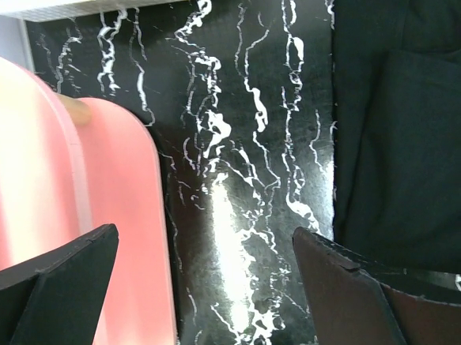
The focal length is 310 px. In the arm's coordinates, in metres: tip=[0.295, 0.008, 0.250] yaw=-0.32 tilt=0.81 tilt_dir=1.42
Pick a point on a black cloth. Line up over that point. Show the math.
Black cloth: at (398, 46)
Where the gripper would land: (239, 194)
Error right in the image ≈ 0.174 m
Error up in the image ≈ 0.168 m
Image right, in the arm's axes = (cos(yaw), sin(yaw)) = (cos(-0.32), sin(-0.32)) = (0.949, -0.315)
Image up, in the arm's axes = (-sin(yaw), cos(yaw)) = (0.315, 0.949)
Move = error right · image right + error up · image up = 0.174 · (0.949, -0.315) + 0.168 · (0.315, 0.949) = (0.218, 0.105) m
New position = tip + move = (0.295, 0.008) + (0.218, 0.105) = (0.513, 0.113) m
Length of the move = √(0.218² + 0.105²) = 0.242 m
Lined up before the move (within 0.02 m)? 0.242 ≥ 0.02, so no
